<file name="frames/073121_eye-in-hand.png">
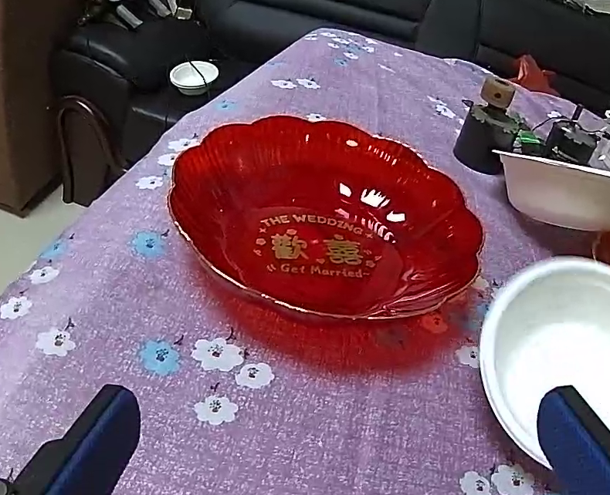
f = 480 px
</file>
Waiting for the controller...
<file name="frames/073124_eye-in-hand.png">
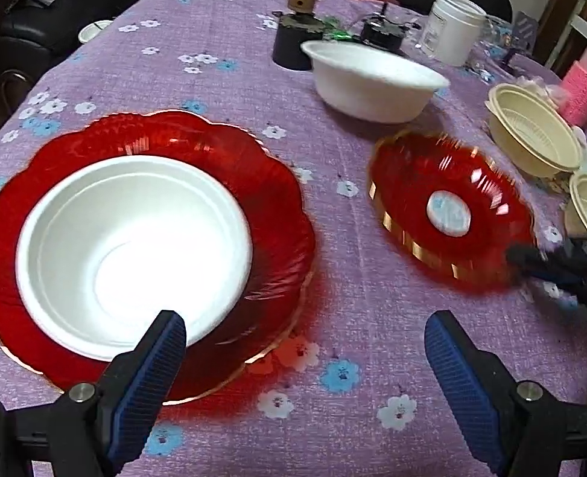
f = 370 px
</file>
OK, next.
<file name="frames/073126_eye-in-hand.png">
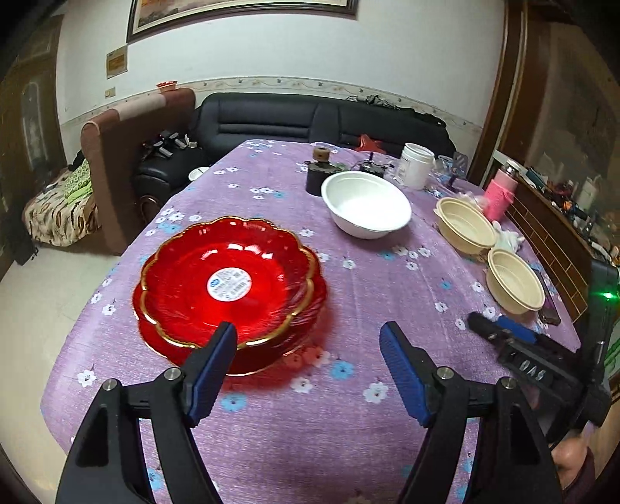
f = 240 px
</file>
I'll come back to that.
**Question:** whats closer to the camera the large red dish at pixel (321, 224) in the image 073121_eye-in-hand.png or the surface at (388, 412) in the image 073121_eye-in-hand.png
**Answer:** The surface at (388, 412) in the image 073121_eye-in-hand.png.

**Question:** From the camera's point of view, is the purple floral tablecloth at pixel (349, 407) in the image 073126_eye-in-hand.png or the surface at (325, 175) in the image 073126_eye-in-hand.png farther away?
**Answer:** The surface at (325, 175) in the image 073126_eye-in-hand.png.

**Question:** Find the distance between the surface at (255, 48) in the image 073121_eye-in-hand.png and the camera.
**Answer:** 56.5 inches.

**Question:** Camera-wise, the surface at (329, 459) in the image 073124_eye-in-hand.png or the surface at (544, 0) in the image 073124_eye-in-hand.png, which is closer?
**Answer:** The surface at (329, 459) in the image 073124_eye-in-hand.png.

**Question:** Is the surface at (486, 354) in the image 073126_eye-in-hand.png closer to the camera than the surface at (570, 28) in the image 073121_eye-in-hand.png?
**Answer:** Yes.

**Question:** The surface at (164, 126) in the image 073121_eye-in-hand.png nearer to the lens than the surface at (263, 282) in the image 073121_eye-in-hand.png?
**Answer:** No.

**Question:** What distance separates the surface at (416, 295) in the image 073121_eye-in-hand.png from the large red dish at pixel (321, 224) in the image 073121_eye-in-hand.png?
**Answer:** 3.5 inches.

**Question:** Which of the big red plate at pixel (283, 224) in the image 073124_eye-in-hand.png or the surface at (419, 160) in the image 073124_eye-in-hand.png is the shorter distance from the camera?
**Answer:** The big red plate at pixel (283, 224) in the image 073124_eye-in-hand.png.

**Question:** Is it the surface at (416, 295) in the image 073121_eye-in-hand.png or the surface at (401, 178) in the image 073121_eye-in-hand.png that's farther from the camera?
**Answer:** The surface at (401, 178) in the image 073121_eye-in-hand.png.

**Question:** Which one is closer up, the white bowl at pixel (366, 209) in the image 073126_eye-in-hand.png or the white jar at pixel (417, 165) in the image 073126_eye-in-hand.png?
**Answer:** The white bowl.

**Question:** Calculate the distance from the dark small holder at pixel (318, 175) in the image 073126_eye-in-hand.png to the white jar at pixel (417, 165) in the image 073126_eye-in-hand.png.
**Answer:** 10.7 inches.

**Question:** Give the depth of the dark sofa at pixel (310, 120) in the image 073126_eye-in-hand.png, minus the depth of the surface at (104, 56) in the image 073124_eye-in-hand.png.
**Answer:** 38.4 inches.

